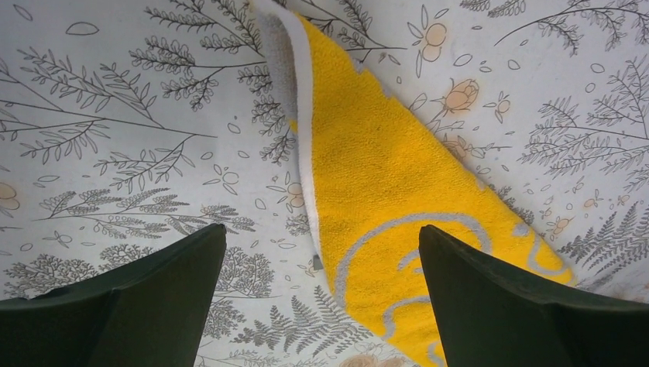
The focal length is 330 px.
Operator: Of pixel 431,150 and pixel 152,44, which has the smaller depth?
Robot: It's pixel 152,44.
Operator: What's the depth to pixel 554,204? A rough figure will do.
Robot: Around 248 millimetres.
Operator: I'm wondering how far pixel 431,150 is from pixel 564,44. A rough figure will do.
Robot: They're about 88 millimetres apart.
